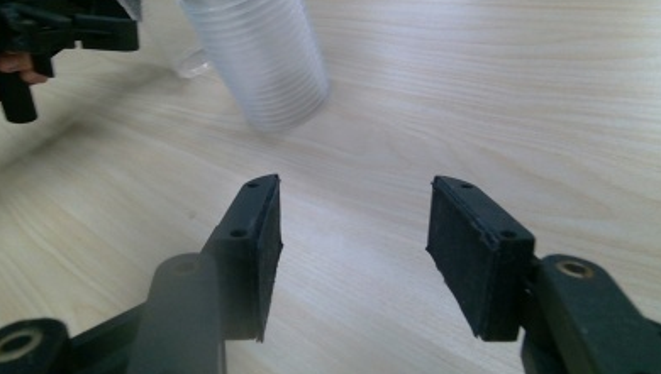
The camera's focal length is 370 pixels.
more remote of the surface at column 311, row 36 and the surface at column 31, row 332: the surface at column 311, row 36
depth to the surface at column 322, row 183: 22.0 cm
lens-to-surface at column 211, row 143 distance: 27.2 cm
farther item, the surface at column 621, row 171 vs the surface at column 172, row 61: the surface at column 172, row 61
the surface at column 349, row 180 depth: 21.6 cm
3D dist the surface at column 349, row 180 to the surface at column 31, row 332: 17.4 cm
